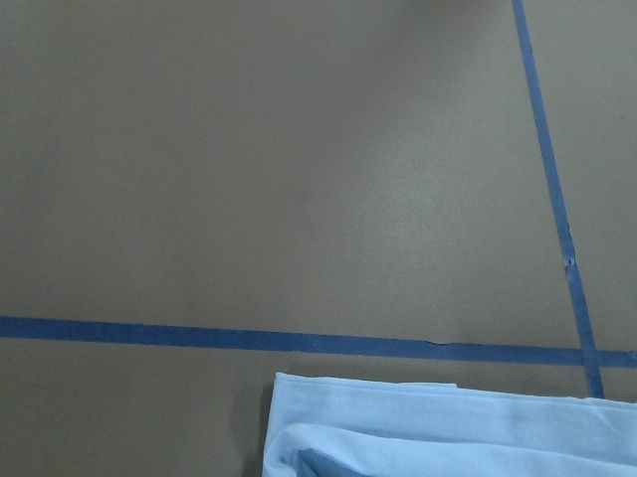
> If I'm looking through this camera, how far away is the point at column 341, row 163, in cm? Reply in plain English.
Along the camera's viewing axis, the point at column 341, row 163 is 29.4cm out.
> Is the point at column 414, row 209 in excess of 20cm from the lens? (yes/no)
Yes.
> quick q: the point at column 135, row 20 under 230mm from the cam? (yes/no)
No.
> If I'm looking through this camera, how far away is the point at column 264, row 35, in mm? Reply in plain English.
Looking through the camera, the point at column 264, row 35 is about 322mm away.
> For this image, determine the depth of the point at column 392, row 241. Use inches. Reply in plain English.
The range from the camera to the point at column 392, row 241 is 11.0in.
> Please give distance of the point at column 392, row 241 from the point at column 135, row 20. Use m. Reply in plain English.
The distance of the point at column 392, row 241 from the point at column 135, row 20 is about 0.224m.
